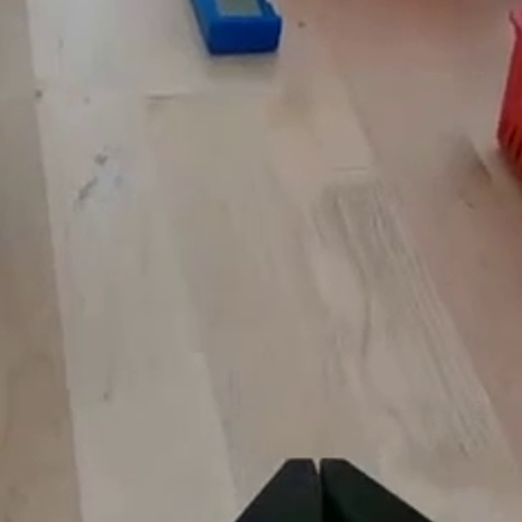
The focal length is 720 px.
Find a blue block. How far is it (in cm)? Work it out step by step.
Position in the image: (238, 20)
Edges: (194, 9), (274, 9)
Size in pixels = 274 - 194 = 80 px
True size ≈ 3.8 cm
Distance from the camera = focal length · true size / size in pixels = 720 · 3.8 / 80 = 34.2 cm
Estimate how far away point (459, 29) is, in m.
0.374
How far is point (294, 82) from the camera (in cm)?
33.6
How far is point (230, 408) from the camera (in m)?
0.239
